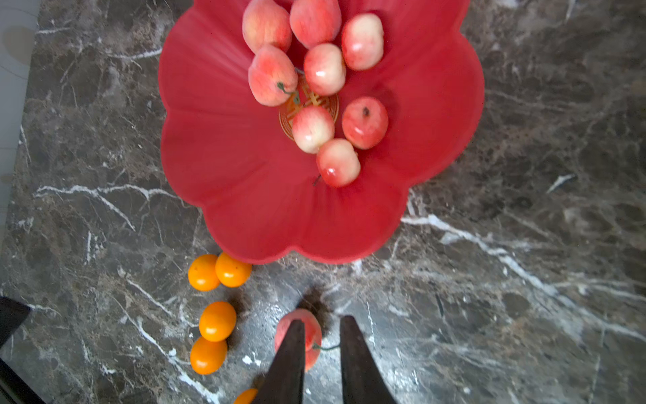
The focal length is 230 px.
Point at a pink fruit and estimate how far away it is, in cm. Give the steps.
Pixel: (362, 37)
Endpoints: (342, 41), (383, 41)
Size in pixels = 383 − 342 = 41 px
True size ≈ 3.1 cm
Distance = focal length × true size ÷ size in pixels = 230 × 3.1 ÷ 41 = 17.4 cm
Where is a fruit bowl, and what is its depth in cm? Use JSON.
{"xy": [236, 167], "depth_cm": 22.0}
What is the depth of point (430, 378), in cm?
17.7
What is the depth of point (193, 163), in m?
0.21
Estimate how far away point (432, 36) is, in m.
0.14
